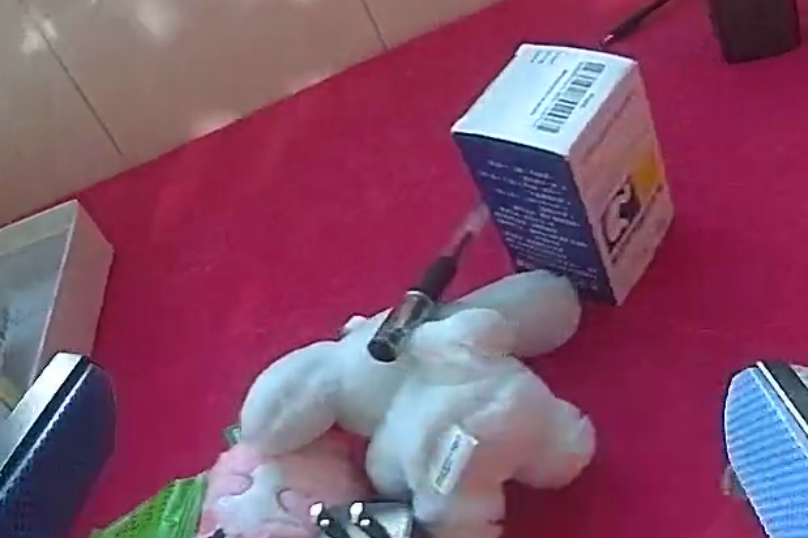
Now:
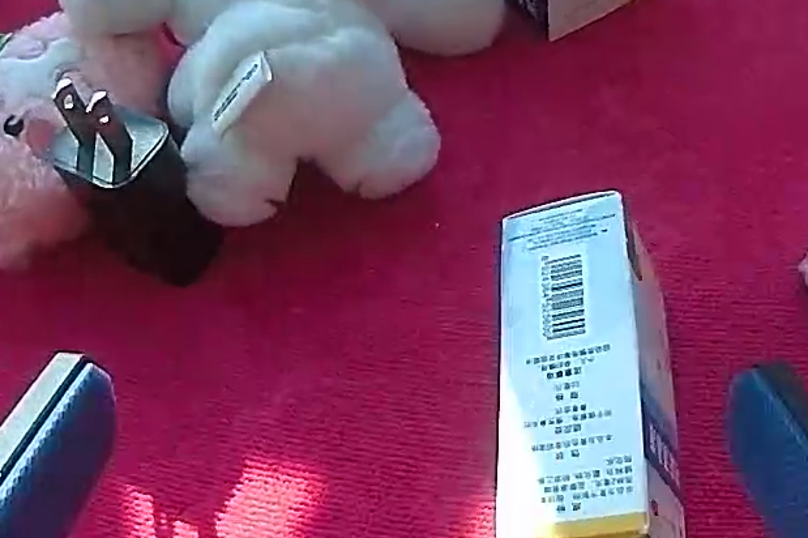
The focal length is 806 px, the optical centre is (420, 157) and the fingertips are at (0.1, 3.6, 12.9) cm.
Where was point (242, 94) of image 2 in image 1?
[456, 461]
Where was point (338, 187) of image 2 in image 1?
[534, 488]
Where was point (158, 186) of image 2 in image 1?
out of view
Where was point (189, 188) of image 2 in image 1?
out of view
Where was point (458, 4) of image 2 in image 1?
[548, 313]
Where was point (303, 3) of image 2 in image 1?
[469, 377]
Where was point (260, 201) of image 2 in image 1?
[490, 526]
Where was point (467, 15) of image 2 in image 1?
[557, 317]
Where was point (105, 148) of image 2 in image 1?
out of view
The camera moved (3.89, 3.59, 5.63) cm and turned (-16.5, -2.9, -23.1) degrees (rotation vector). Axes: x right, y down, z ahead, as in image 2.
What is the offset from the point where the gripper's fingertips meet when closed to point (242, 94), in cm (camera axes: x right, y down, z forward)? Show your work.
Same point in image 1: (456, 461)
Lens distortion: small
Without the rotation = (456, 461) rotated by (16.5, 2.9, 23.1) degrees = (422, 220)
Shift in x = 422 - 242 = 180 px
Pixels from centre = 422 - 420 = 2 px
Depth = (focal length * move right - pixels from centre * move ahead) / shift = (806 * 3.89 - 2 * 5.63) / 180 = (3135.34 - 11.26) / 180 = 3124.08 / 180 = 17.4 cm
Right of the camera = (x - centre x) * depth / focal length = (242 - 420) * 17.4 / 806 = -3.8 cm
Down from the camera = (y - centre y) * depth / focal length = (94 - 157) * 17.4 / 806 = -1.4 cm
Offset = (right, down, depth) - fingertips = (-3.8, -1.4, 17.4) - (0.1, 3.6, 12.9) = (-3.9, -5.0, 4.5) cm
Between the fingers? no
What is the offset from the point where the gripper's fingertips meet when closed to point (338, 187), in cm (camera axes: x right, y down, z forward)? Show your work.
Same point in image 1: (534, 488)
Lens distortion: large, but it has little effect on this depth
Without the rotation = (534, 488) rotated by (16.5, 2.9, 23.1) degrees = (480, 270)
Shift in x = 480 - 338 = 142 px
Pixels from centre = 480 - 420 = 60 px
Depth = (focal length * move right - pixels from centre * move ahead) / shift = (806 * 3.89 - 60 * 5.63) / 142 = (3135.34 - 337.8) / 142 = 2797.54 / 142 = 19.7 cm
Right of the camera = (x - centre x) * depth / focal length = (338 - 420) * 19.7 / 806 = -2.0 cm
Down from the camera = (y - centre y) * depth / focal length = (187 - 157) * 19.7 / 806 = 0.7 cm
Offset = (right, down, depth) - fingertips = (-2.0, 0.7, 19.7) - (0.1, 3.6, 12.9) = (-2.1, -2.9, 6.8) cm
Between the fingers? no
